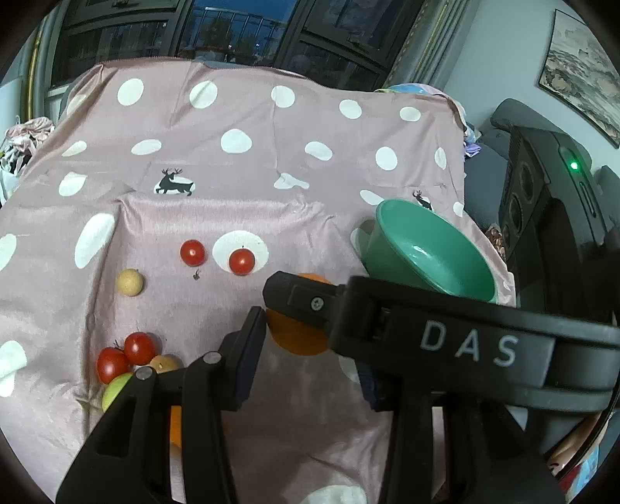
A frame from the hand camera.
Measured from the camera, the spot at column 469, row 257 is 326 millimetres away.
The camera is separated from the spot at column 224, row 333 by 191 millimetres.
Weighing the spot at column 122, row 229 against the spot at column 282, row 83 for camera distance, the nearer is the spot at column 122, row 229.
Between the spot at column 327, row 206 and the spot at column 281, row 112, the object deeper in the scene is the spot at column 281, row 112.
